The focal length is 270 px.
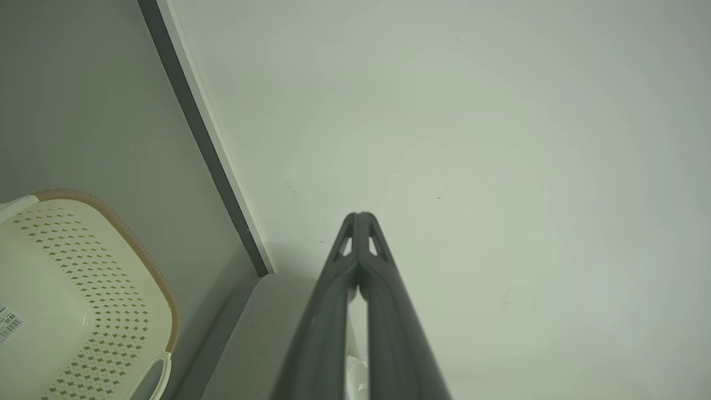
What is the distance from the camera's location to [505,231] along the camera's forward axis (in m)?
0.692

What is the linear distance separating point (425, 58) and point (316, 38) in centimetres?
22.3

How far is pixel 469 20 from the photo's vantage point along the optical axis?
496 mm

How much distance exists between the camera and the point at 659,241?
666 millimetres

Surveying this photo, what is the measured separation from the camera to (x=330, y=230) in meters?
0.784

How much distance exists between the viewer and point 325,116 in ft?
2.007

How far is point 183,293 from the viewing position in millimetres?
631

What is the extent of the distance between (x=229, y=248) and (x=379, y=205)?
0.473 meters

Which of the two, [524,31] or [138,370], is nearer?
[138,370]

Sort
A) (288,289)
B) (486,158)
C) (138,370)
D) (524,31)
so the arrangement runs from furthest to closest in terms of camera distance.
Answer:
1. (288,289)
2. (486,158)
3. (524,31)
4. (138,370)

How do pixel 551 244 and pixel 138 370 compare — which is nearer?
pixel 138 370

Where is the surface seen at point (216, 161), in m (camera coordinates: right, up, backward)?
(-0.366, 0.135, -0.689)

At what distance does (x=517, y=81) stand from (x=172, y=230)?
0.824 meters

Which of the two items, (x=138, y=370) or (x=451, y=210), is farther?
(x=451, y=210)

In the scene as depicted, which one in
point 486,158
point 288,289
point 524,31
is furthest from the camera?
point 288,289

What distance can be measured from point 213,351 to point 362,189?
54.8 centimetres

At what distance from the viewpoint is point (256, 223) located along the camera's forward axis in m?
0.791

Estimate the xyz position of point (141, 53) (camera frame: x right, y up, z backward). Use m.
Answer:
(-0.454, 0.337, -0.533)

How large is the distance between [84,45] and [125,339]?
19.76 inches

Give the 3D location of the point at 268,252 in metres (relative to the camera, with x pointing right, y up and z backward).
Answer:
(-0.284, -0.122, -0.848)

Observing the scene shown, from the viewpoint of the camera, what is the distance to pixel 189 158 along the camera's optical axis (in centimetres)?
66.5

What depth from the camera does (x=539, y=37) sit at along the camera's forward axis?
0.502m

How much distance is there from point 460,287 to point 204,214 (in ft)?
2.458
